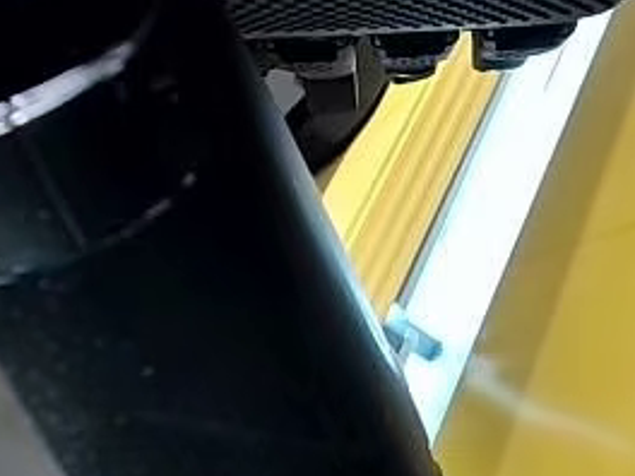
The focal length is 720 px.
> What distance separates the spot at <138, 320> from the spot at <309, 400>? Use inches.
I get 0.6 in.
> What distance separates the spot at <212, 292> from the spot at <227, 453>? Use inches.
I get 0.6 in.
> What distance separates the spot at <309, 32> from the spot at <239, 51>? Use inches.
I get 1.1 in.
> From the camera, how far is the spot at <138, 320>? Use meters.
It's about 0.055 m away.
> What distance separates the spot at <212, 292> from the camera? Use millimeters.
I'd say 56 mm.
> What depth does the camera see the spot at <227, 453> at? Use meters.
It's roughly 0.060 m from the lens.
